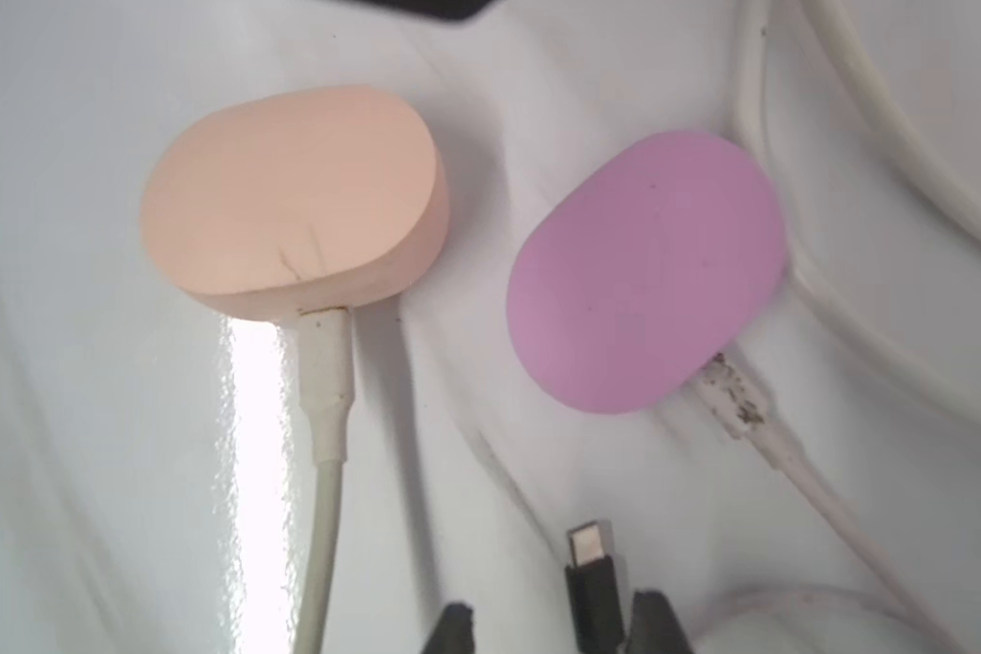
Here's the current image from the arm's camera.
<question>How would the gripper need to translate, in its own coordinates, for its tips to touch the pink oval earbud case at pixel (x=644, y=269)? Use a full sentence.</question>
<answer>The TCP reaches the pink oval earbud case at pixel (x=644, y=269) after a tool-frame translation of 0.020 meters to the right, 0.036 meters up and 0.048 meters forward.</answer>
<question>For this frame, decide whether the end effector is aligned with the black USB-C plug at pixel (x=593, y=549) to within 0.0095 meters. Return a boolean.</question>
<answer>False</answer>
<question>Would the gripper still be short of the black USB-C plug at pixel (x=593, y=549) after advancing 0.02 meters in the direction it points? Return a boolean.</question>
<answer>True</answer>
